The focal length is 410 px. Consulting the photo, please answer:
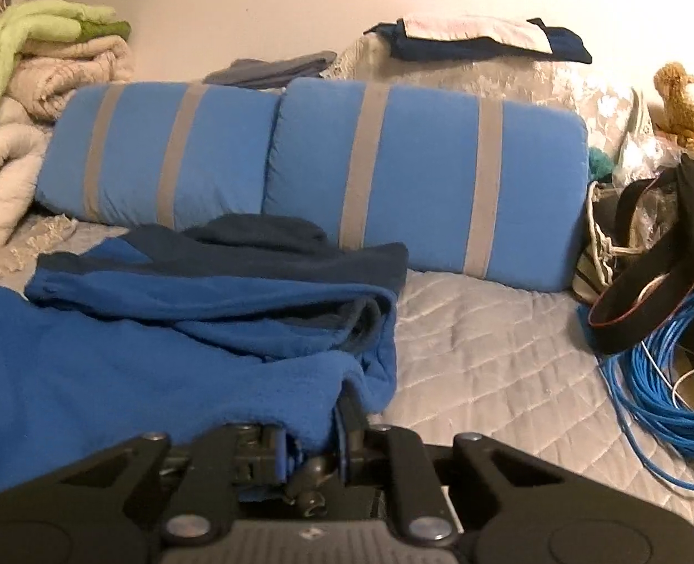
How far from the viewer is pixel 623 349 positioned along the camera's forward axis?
0.455m

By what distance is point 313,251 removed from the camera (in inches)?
26.22

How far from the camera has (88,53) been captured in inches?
34.55

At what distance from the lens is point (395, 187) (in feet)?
2.273

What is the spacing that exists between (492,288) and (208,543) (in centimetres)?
64.4

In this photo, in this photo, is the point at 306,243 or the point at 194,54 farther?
the point at 194,54

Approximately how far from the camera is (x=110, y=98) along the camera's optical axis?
2.494 feet

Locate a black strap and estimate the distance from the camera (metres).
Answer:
[656, 276], 0.488 metres

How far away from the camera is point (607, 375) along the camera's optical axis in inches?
17.50

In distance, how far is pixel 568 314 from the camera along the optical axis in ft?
1.946

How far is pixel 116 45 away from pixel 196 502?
1375mm

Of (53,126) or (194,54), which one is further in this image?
(194,54)

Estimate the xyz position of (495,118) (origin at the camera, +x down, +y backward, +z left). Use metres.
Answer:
(-0.289, -0.654, -0.266)

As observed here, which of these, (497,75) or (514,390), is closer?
(514,390)

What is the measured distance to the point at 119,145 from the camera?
29.82 inches

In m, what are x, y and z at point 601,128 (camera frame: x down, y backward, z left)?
(-0.326, -0.703, -0.541)

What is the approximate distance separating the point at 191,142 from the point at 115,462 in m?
0.798

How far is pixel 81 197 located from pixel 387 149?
0.671 metres
